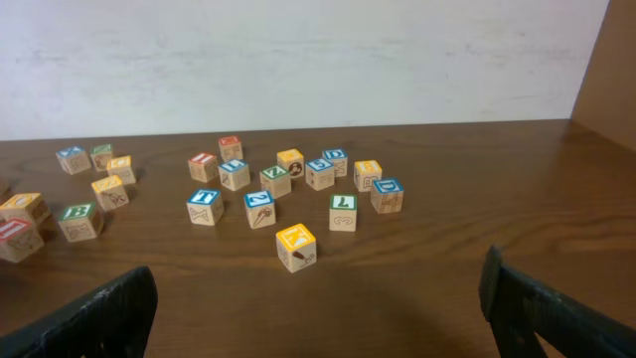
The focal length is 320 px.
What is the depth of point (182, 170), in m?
0.490
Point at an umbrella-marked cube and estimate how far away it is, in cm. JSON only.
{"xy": [274, 175], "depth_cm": 41.3}
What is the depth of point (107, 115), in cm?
58.2
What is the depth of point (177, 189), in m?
0.443
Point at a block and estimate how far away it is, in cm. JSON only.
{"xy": [294, 238], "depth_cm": 31.0}
